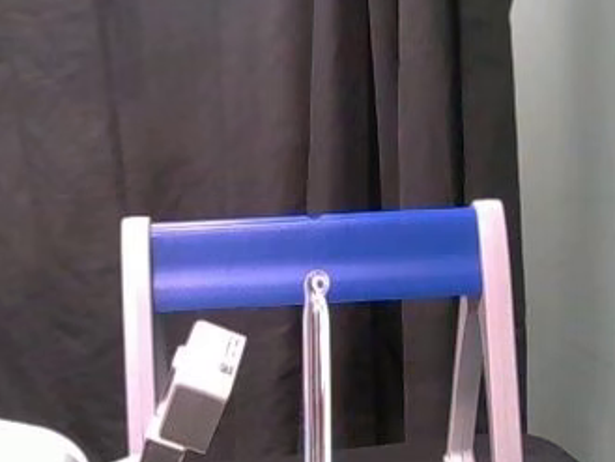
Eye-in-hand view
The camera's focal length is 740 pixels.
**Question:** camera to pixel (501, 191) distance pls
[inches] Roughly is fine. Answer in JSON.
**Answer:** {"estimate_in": 36}

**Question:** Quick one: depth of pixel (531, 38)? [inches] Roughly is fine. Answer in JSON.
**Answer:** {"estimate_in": 51}

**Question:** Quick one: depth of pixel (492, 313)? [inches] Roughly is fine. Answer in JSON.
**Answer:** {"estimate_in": 23}

